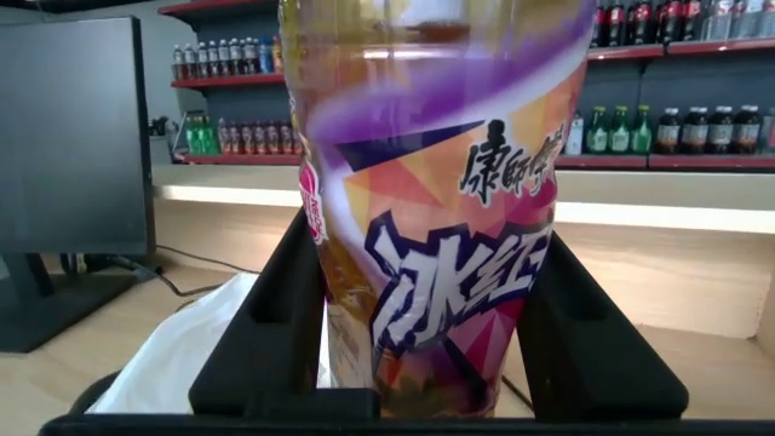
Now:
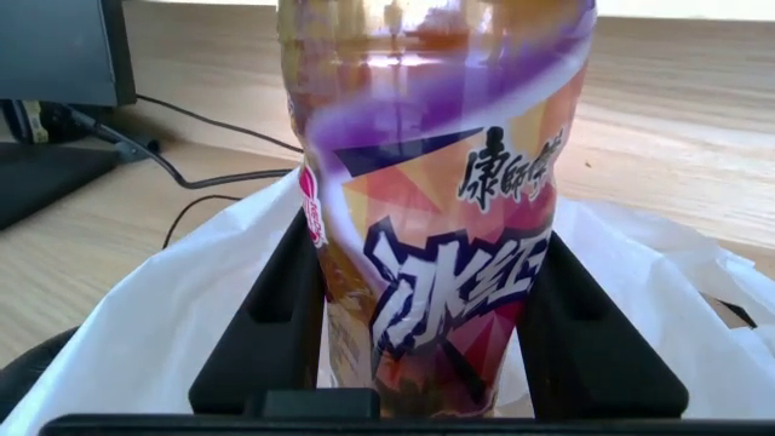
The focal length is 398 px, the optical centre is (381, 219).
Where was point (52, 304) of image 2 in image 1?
[97, 367]
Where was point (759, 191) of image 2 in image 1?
hidden
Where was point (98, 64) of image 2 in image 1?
[136, 232]
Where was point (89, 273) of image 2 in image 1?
[117, 350]
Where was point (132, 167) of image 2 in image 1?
[143, 285]
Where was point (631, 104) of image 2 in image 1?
hidden
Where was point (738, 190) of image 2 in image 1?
hidden
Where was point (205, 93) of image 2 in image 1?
[194, 234]
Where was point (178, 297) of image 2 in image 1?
[172, 332]
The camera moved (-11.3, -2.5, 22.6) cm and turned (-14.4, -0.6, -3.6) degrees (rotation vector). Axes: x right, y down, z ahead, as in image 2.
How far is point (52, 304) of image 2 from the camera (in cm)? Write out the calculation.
Match in image 1: (97, 367)
Lens distortion: small
Without the rotation = (97, 367) rotated by (14.4, 0.6, 3.6) degrees = (113, 244)
Parallax in x = 113 - 52 = 61 px
Pixels from centre = 113 - 381 = -268 px
Depth = (focal length · move right - pixels from centre · move ahead) / parallax = (398 · (-11.3) - (-268) · 22.6) / 61 = (-4497.4 - (-6056.8)) / 61 = 1559.4 / 61 = 25.6 cm
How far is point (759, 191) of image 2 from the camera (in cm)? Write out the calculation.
Match in image 1: hidden, so can't triangulate
Depth ≈ 28.7 cm
